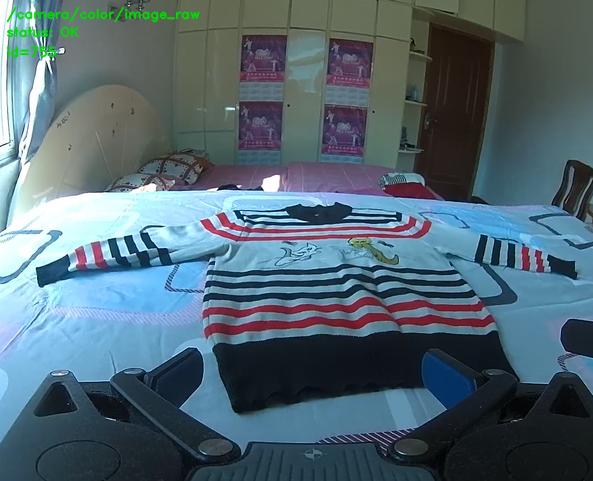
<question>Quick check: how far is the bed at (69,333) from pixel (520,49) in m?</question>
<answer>About 3.98 metres.</answer>
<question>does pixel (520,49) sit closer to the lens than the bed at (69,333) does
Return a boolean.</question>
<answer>False</answer>
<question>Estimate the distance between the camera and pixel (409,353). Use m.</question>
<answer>About 0.36 metres.</answer>
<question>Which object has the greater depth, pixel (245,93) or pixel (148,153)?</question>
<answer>Pixel (245,93).</answer>
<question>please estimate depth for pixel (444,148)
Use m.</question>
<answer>About 3.38 metres.</answer>
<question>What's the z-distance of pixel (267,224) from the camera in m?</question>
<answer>About 0.70 metres.</answer>
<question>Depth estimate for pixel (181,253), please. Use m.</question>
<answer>About 0.56 metres.</answer>
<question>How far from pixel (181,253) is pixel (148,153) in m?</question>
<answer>About 1.97 metres.</answer>
